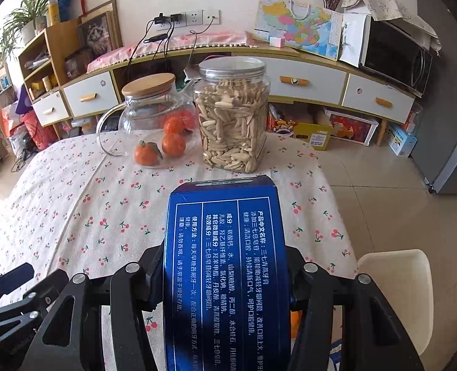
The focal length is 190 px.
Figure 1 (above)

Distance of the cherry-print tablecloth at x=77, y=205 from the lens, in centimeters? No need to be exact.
24
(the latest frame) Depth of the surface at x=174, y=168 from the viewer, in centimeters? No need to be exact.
29
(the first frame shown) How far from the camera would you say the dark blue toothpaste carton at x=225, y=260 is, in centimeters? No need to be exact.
8
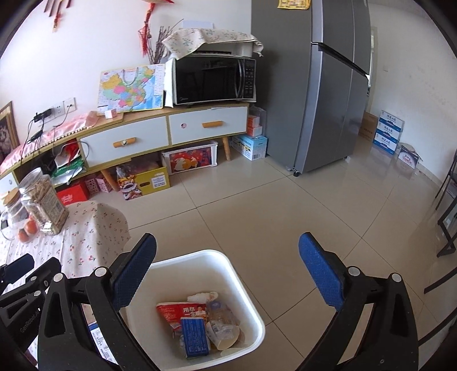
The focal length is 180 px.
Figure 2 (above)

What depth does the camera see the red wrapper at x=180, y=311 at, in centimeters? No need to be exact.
38
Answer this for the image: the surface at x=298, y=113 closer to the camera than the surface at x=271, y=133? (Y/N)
Y
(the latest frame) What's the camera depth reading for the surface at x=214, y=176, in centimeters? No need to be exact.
105
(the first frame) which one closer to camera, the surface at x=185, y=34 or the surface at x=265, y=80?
surface at x=265, y=80
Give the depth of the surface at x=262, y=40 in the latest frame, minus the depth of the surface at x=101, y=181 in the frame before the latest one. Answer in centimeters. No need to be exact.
58
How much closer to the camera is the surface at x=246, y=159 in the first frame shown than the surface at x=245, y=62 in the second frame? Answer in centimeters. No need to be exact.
51
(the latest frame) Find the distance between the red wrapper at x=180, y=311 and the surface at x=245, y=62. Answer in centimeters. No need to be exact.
110
